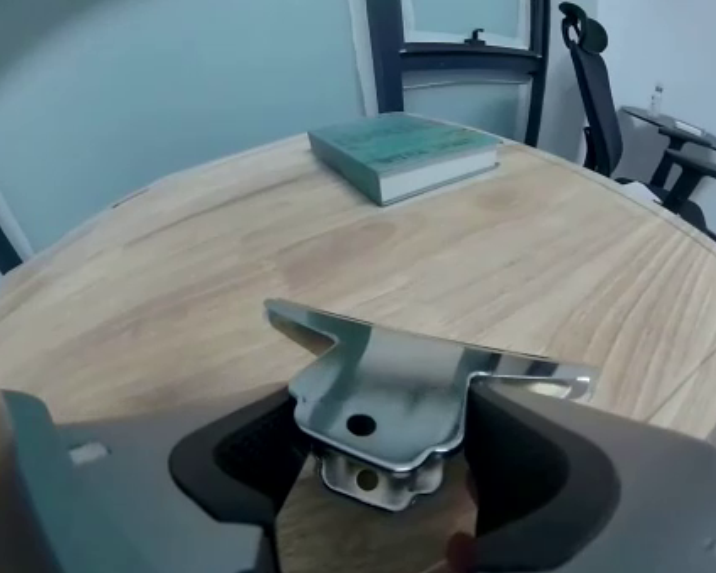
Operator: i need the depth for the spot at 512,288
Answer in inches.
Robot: Close to 5.4 in.
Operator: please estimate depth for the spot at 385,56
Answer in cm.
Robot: The depth is 63.8 cm.
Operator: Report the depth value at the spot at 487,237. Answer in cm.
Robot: 17.3 cm or so.
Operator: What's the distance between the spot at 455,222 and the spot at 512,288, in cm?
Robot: ~8.0 cm
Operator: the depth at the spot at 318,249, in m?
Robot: The camera is 0.197 m from the spot at 318,249.
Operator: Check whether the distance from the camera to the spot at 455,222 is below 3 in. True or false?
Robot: false
